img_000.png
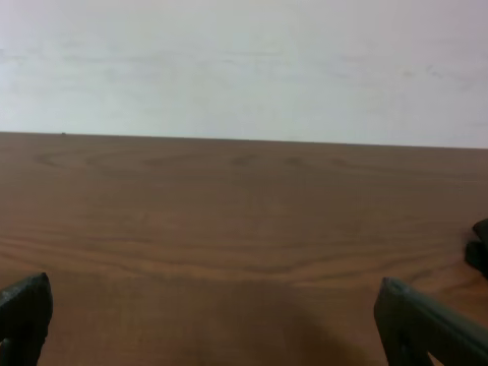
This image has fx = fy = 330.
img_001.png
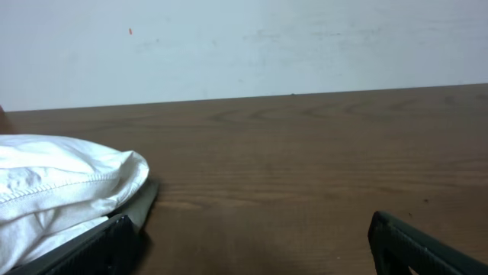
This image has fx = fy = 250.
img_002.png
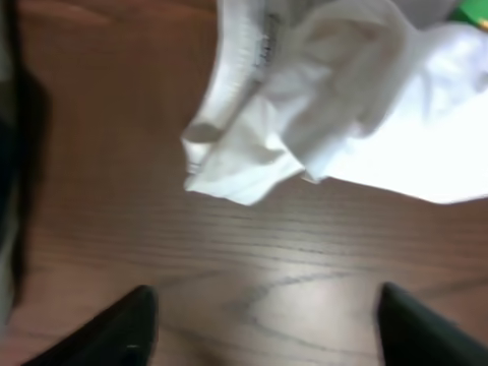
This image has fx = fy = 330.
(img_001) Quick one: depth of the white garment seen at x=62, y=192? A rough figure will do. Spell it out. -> nineteen centimetres
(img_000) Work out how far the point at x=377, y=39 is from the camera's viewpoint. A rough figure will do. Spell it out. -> fifty-four centimetres
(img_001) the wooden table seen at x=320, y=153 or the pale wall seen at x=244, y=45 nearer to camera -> the wooden table
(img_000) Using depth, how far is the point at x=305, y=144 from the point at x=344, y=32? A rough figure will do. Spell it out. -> nineteen centimetres
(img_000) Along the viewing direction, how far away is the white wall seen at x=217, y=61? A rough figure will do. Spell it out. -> fifty-five centimetres
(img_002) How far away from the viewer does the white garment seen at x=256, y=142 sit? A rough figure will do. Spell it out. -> twenty centimetres
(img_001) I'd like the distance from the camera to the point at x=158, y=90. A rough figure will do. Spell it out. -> fifty-nine centimetres
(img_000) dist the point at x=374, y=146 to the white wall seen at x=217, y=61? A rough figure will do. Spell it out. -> thirty-two centimetres
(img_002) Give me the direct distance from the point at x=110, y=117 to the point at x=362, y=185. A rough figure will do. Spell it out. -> eighteen centimetres
